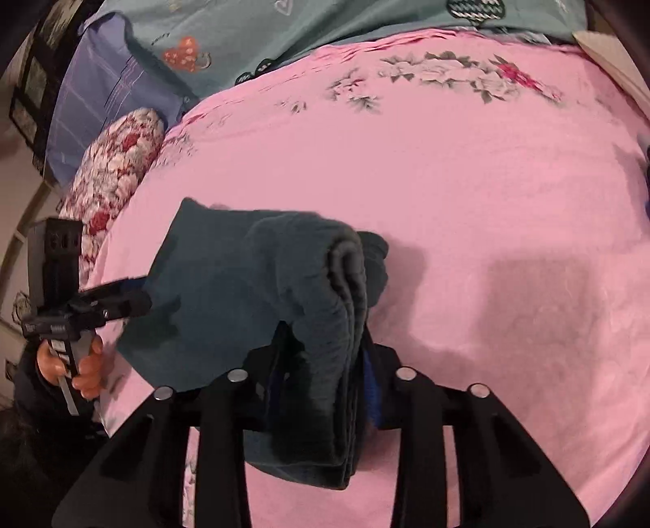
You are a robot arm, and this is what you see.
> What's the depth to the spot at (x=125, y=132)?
516 mm
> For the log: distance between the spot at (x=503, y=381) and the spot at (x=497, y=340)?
21 mm
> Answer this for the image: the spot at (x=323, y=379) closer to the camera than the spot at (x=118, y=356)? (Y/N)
Y
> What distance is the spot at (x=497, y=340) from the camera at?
98 mm
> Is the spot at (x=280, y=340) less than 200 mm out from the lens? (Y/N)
Y
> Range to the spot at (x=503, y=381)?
87 mm
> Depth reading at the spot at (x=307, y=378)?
94 mm
